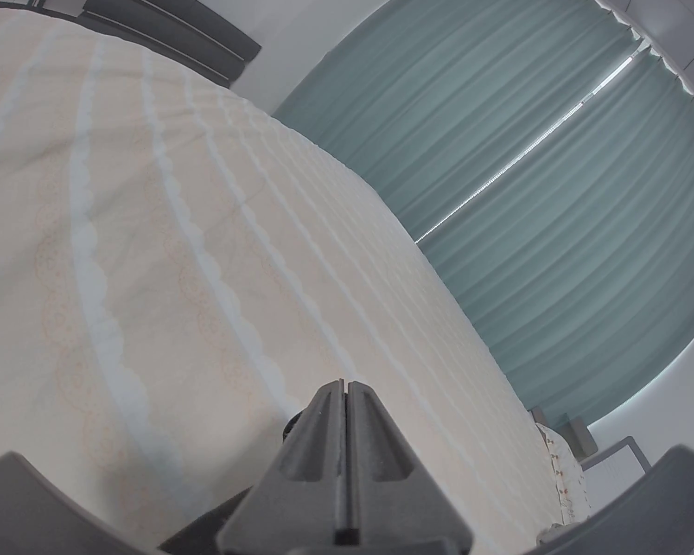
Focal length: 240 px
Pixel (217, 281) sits 15.3cm from the camera.
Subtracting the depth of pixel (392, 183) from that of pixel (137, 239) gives -134.1cm.
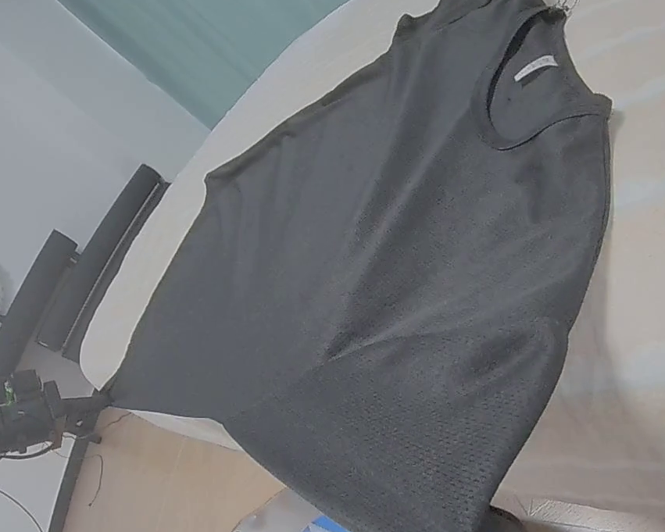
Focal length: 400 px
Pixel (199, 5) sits 208.5cm from the camera.
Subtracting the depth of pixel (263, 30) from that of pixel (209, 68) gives 31.9cm.
